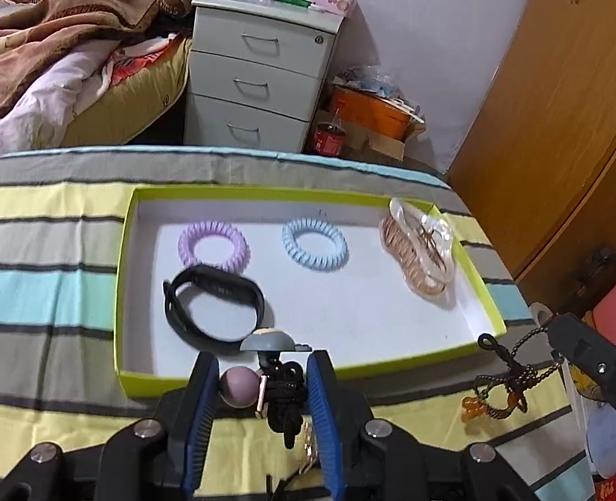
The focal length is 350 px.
the surface at (441, 377) range from camera ... 9.5 in
shallower of the surface at (330, 92) and the surface at (182, 226) ... The surface at (182, 226)
camera-to-surface at (185, 26) distance ... 33.9 in
farther one between the surface at (333, 80) and the surface at (74, 468) ... The surface at (333, 80)
